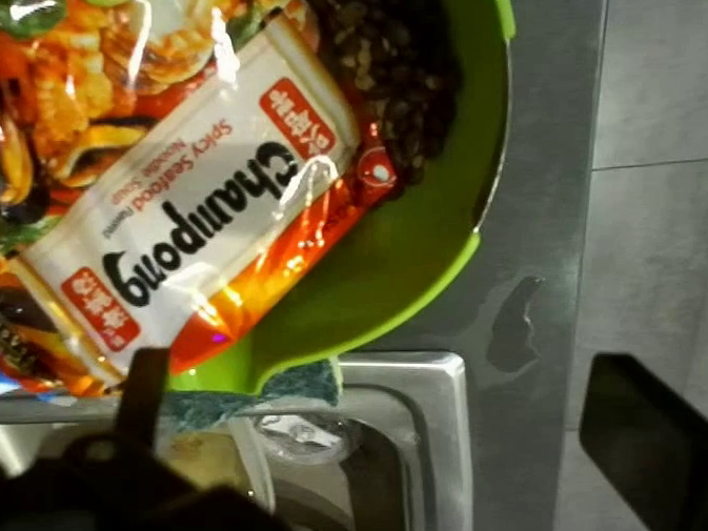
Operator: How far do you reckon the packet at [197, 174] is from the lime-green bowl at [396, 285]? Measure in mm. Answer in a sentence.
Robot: distance from the packet at [197, 174] to the lime-green bowl at [396, 285] is roughly 81 mm
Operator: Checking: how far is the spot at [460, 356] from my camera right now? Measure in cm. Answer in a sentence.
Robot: Seen from the camera, the spot at [460, 356] lies at a depth of 39.6 cm.
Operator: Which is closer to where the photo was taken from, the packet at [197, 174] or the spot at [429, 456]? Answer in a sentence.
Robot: Of the packet at [197, 174] and the spot at [429, 456], nearest the camera position is the packet at [197, 174].
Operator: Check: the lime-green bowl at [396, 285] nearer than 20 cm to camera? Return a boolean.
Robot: False
